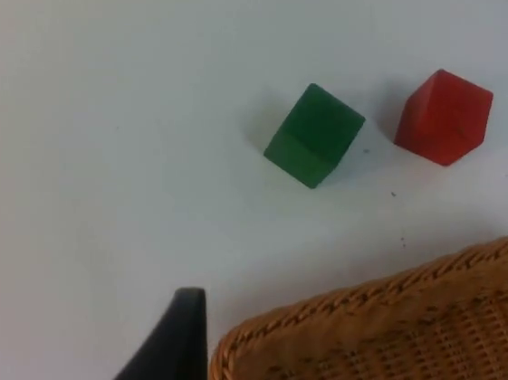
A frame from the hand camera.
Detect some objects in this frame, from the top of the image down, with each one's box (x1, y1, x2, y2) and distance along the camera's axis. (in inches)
- red cube: [395, 70, 493, 166], 16.6 in
- green cube: [264, 84, 365, 188], 15.5 in
- brown wicker basket: [210, 238, 508, 380], 15.7 in

